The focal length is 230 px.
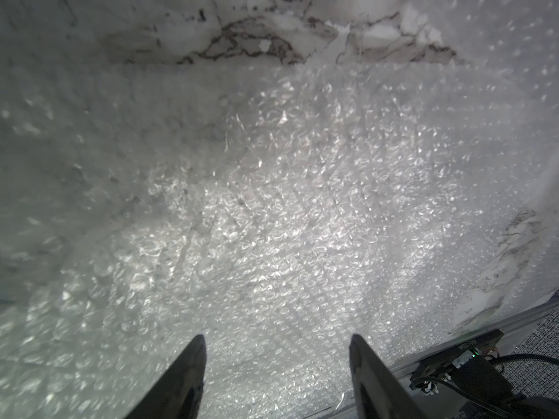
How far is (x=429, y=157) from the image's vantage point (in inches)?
6.30

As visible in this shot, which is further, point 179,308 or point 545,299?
point 545,299

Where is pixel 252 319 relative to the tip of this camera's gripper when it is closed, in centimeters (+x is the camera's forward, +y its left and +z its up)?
(7.6, 1.7, -2.4)

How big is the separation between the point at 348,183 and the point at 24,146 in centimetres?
14.8

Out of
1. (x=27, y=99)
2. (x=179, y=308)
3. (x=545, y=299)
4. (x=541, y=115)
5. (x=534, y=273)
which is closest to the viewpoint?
(x=27, y=99)

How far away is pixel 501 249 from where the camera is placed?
0.274m

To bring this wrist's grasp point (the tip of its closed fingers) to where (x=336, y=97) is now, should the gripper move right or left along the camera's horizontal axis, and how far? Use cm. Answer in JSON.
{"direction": "right", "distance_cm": 3.1}

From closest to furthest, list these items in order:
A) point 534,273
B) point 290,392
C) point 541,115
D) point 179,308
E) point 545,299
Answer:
1. point 179,308
2. point 541,115
3. point 290,392
4. point 534,273
5. point 545,299

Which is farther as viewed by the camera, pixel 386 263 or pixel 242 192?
pixel 386 263

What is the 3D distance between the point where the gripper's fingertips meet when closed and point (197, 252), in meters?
0.061

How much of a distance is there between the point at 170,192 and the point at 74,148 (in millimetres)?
37

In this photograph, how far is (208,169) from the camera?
0.109 meters

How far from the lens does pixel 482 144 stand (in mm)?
173

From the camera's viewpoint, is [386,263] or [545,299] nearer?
[386,263]

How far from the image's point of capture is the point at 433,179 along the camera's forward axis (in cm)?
17.1

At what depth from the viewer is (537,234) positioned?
29.1cm

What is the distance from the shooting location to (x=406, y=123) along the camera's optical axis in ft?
0.459

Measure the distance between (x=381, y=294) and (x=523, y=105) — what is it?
0.558ft

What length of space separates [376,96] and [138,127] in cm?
11.3

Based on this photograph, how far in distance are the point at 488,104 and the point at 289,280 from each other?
17.0cm

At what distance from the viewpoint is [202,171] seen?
0.109 m

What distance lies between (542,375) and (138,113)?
0.874 meters

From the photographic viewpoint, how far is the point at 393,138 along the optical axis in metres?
0.141

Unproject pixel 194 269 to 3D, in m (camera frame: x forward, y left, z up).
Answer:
(0.132, 0.049, -0.032)

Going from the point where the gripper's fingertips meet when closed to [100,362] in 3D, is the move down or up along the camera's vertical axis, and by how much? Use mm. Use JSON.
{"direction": "down", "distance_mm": 35}

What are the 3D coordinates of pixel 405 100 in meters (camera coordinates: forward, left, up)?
(0.132, -0.069, 0.056)

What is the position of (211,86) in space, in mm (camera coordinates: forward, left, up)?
(95, 27, 46)
